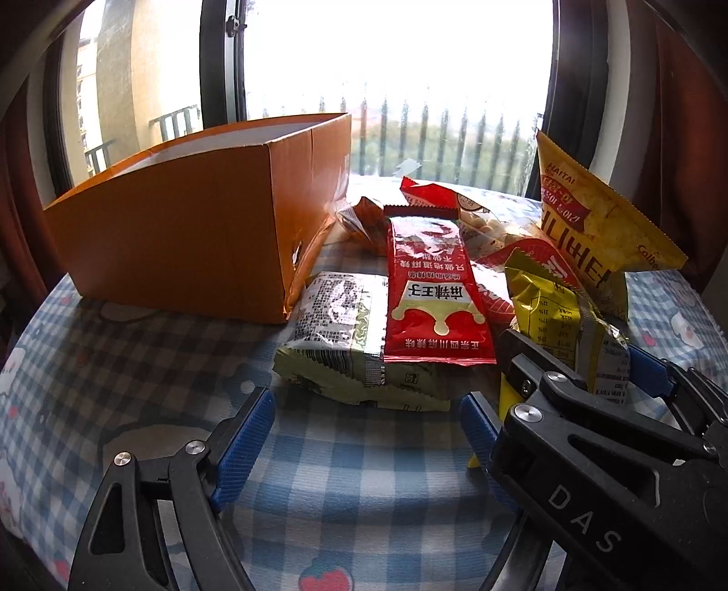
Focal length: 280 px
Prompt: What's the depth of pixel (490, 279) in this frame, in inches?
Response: 6.5 in

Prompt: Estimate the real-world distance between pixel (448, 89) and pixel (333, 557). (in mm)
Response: 2080 mm

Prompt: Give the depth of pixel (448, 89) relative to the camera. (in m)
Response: 1.321 m

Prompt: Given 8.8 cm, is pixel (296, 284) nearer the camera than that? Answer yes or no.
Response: no

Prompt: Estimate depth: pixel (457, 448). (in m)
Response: 0.122 m

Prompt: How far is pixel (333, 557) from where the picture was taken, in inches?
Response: 3.3 in

